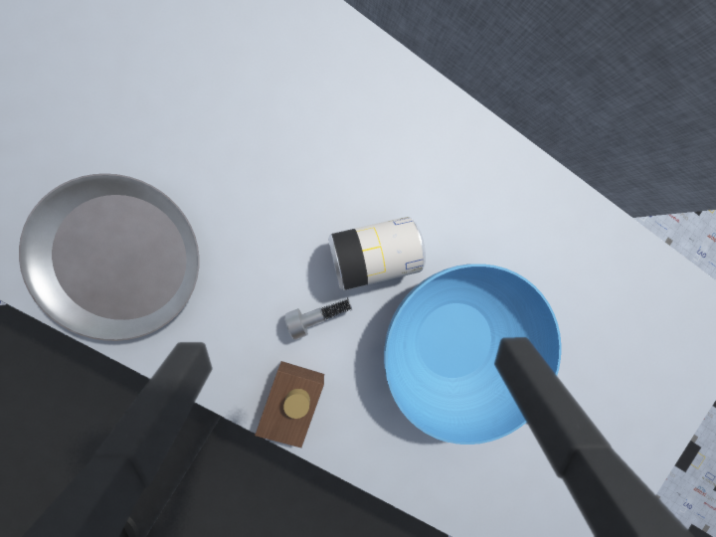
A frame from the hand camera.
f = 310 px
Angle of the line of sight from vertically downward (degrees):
7
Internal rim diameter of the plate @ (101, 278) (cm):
20
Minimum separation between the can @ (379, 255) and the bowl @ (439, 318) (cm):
1
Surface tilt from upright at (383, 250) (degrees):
84
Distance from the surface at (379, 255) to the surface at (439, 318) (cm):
15
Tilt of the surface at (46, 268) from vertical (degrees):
61
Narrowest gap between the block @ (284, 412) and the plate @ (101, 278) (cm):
14
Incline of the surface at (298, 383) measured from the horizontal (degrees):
3
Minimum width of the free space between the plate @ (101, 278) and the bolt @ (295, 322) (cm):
12
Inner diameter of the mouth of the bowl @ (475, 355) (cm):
23
